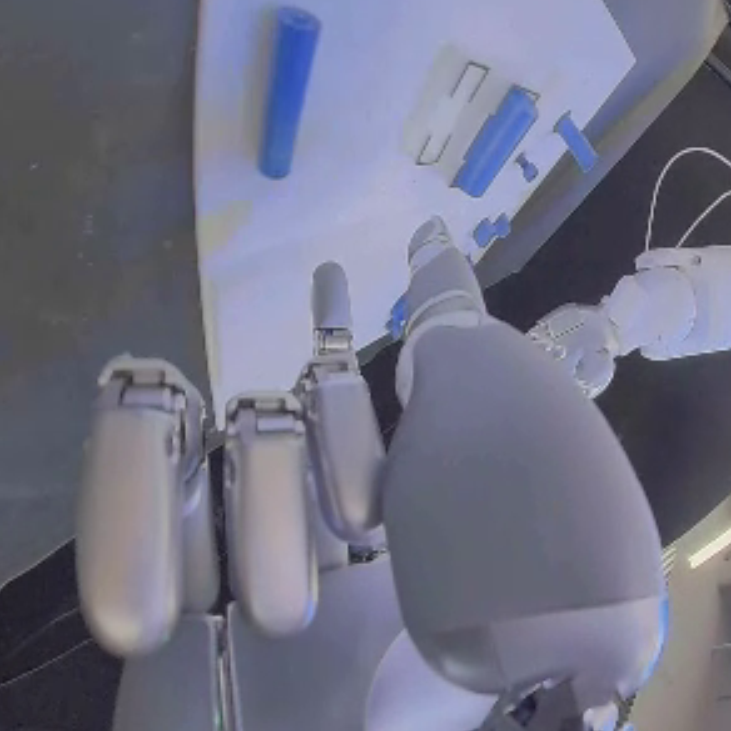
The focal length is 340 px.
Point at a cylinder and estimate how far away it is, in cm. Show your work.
Pixel: (291, 88)
Edges: (275, 179), (300, 8)
Apparent size = √((300 - 275)² + (179 - 8)²) = 173 px
True size ≈ 5.1 cm
Distance from the camera = focal length × true size / apparent size = 340 × 5.1 / 173 = 10.0 cm
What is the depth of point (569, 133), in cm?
24.9
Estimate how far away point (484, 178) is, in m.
0.204
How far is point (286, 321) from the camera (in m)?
0.256
